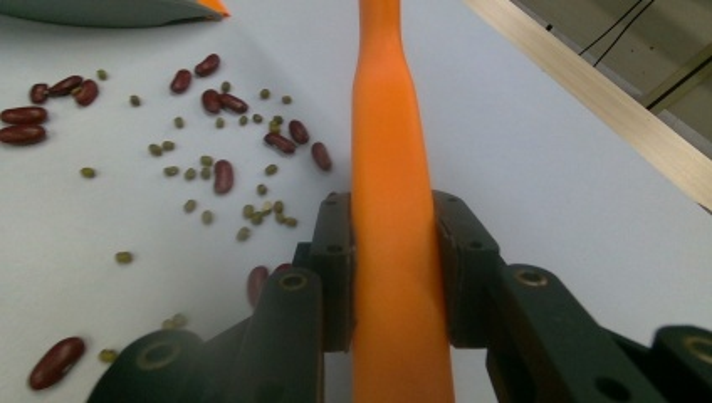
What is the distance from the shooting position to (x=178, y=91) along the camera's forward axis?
0.181m

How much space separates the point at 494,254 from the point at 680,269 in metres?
0.196

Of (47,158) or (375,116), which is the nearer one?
(375,116)

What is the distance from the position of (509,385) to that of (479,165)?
155 millimetres

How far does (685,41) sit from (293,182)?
4.226ft

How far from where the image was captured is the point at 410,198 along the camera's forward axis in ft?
0.287

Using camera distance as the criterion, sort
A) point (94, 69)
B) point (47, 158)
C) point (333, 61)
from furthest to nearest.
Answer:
point (333, 61), point (94, 69), point (47, 158)

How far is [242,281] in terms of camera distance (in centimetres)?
14.1

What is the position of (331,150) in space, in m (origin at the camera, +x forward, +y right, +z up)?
(0.185, -0.012, 0.025)

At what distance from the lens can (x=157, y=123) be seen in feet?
0.557

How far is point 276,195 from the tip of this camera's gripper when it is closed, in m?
0.069

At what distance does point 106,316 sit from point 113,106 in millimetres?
99

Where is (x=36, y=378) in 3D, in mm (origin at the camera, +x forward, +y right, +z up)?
(110, -96, -54)

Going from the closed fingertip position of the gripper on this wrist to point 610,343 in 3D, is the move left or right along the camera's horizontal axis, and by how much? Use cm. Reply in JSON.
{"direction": "right", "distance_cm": 2.8}

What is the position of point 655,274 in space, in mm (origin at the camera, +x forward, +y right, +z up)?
(191, 159, -39)

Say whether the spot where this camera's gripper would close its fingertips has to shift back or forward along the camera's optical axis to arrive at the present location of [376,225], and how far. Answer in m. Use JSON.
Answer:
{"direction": "back", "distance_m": 0.027}

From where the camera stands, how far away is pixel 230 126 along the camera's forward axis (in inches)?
7.03

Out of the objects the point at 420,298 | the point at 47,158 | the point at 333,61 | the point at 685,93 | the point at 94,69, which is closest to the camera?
the point at 420,298

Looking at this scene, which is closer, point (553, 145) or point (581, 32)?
point (553, 145)

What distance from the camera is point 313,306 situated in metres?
0.063

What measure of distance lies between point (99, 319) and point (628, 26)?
1.347 metres

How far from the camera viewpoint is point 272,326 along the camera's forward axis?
5.8cm

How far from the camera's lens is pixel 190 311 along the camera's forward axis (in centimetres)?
13.1

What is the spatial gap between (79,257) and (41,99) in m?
0.081

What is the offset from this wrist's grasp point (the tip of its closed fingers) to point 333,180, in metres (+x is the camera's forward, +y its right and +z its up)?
(0.063, -0.019, 0.016)

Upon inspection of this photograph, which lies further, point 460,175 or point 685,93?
point 685,93

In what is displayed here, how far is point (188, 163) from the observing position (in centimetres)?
16.3
